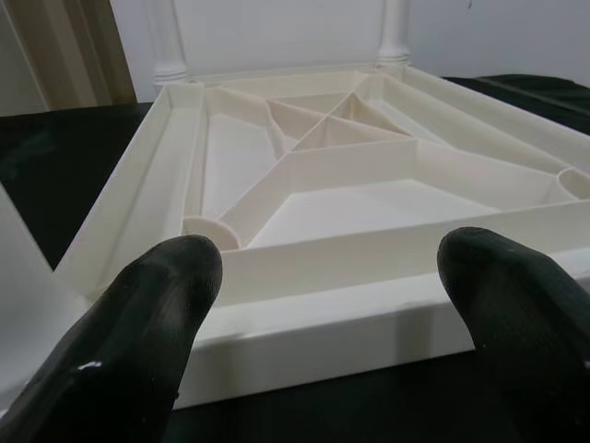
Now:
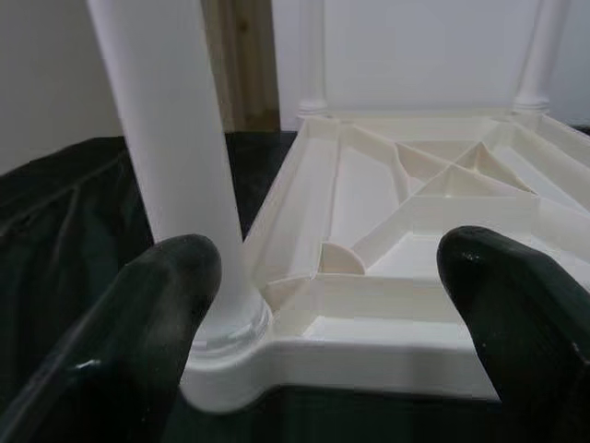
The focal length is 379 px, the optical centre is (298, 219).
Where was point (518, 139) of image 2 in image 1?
[387, 89]
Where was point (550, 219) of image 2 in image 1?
[429, 158]
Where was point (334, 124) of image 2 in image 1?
[198, 88]
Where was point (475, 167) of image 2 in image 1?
[351, 117]
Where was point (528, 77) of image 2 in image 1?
[388, 28]
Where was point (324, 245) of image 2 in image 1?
[184, 222]
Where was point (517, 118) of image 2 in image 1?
[384, 70]
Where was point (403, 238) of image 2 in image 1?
[286, 201]
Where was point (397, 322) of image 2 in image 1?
[288, 297]
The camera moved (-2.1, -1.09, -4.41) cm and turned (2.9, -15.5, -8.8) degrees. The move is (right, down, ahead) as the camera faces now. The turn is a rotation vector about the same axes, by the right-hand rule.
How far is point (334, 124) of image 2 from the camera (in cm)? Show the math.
Match in image 1: (198, 88)
Lens distortion: small
Corrected for the turn = (198, 88) rotated by (-2.9, 15.5, 8.8) degrees = (322, 107)
Parallax in y = 107 − 124 = -17 px
Pixels from centre = 107 − 219 = -112 px
Depth = (focal length × move down − pixels from centre × move ahead) / parallax = (379 × (-1.09) − (-112) × (-4.41)) / (-17) = (-413.11 − 493.92) / (-17) = -907.03 / (-17) = 53.4 cm
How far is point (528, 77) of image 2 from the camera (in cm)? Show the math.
Match in image 1: (388, 28)
Lens distortion: small
Corrected for the turn = (388, 28) rotated by (-2.9, 15.5, 8.8) degrees = (534, 56)
Parallax in y = 56 − 77 = -21 px
Pixels from centre = 56 − 219 = -163 px
Depth = (focal length × move down − pixels from centre × move ahead) / parallax = (379 × (-1.09) − (-163) × (-4.41)) / (-21) = (-413.11 − 718.83) / (-21) = -1131.94 / (-21) = 53.9 cm
